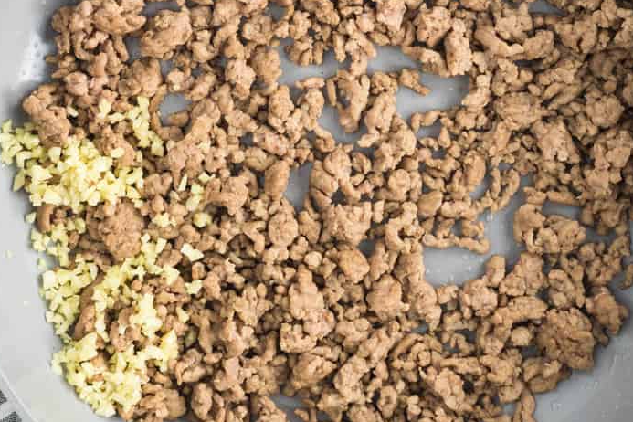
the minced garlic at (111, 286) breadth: 62 mm
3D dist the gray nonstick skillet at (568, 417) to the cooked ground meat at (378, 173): 114 mm
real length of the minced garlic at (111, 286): 102 mm
